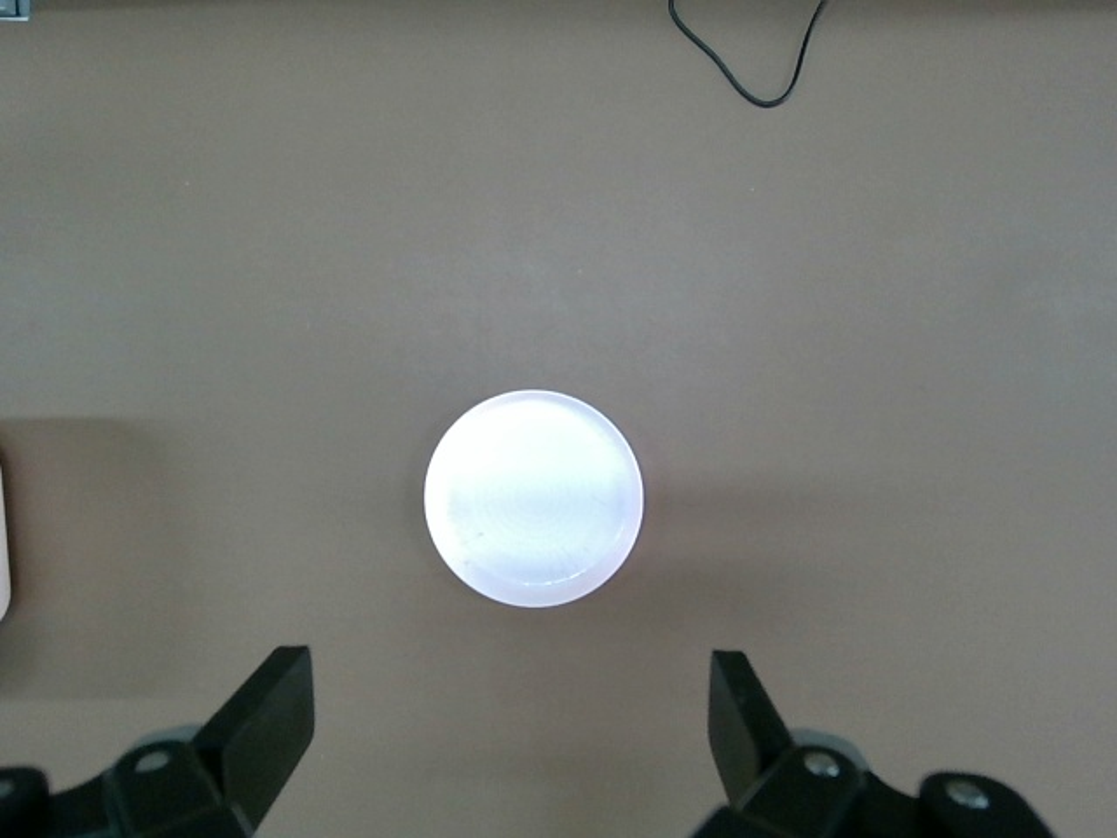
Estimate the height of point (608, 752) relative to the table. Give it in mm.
around 0 mm
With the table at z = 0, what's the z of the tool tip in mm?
around 424 mm
